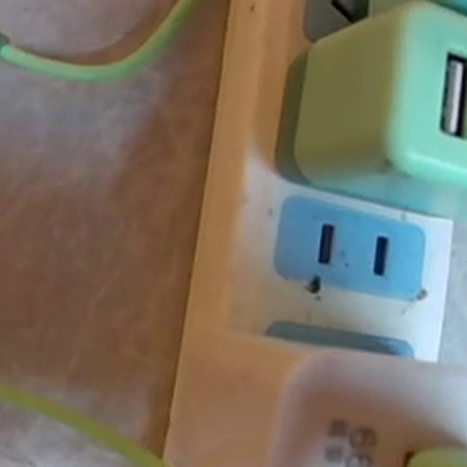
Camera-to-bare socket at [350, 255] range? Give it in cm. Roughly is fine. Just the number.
14
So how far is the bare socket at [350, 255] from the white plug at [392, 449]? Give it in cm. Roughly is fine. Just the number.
5
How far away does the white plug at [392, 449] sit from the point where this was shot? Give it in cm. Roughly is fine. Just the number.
9
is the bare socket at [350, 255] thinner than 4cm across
yes
